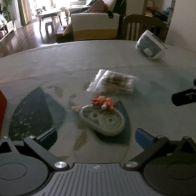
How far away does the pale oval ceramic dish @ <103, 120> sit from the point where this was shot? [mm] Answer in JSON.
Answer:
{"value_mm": 204}
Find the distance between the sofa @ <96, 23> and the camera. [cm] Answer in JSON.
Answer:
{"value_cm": 148.5}
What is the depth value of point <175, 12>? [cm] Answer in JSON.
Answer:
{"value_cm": 67.5}
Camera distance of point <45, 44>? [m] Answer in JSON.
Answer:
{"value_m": 2.034}
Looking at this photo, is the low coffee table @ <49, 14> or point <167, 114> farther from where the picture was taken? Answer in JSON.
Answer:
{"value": "low coffee table @ <49, 14>"}
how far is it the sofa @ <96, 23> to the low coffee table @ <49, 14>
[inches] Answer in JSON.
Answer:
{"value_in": 68.1}
